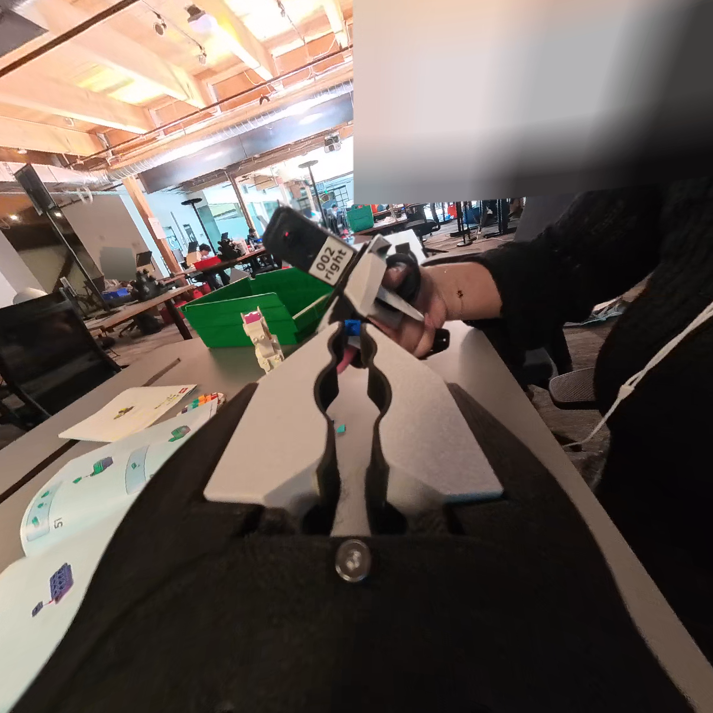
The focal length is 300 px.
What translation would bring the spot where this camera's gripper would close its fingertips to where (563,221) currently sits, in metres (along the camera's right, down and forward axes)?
(0.238, -0.140, 0.192)

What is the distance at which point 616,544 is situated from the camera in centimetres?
15.7

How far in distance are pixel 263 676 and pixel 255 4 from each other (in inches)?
230.54

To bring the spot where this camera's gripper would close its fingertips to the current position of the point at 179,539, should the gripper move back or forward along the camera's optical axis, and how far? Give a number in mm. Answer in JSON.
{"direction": "back", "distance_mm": 96}

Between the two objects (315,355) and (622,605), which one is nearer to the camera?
(622,605)

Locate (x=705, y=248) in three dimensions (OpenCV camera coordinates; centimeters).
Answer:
(22.2, -6.8, 19.0)

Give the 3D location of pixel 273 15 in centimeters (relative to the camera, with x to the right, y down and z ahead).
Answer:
(-110.6, -454.1, 398.7)

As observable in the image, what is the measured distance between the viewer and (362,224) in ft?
12.734

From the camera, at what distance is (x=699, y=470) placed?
158mm

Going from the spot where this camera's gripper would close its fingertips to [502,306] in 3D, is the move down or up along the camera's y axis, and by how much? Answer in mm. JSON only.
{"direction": "up", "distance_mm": 45}

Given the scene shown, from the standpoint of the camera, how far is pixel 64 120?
4832mm

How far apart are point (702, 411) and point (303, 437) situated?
0.221 metres

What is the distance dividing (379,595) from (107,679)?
37mm

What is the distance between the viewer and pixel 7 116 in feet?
14.227

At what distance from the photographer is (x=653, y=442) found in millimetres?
191

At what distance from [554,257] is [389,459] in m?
0.384

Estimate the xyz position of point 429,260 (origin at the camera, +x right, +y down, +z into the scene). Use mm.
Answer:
(288, -376, 1176)

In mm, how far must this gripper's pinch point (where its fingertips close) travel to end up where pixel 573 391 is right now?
428

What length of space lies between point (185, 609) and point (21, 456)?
0.614 metres

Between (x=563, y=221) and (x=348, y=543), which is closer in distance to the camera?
(x=348, y=543)

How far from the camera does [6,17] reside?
1.907m

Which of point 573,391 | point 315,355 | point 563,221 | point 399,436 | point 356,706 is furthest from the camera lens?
point 573,391

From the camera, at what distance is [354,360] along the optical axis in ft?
0.800

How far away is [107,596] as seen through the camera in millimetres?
49

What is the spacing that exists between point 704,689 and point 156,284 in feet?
12.888

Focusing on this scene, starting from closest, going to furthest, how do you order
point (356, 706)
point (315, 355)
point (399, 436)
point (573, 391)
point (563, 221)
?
point (356, 706)
point (399, 436)
point (315, 355)
point (563, 221)
point (573, 391)
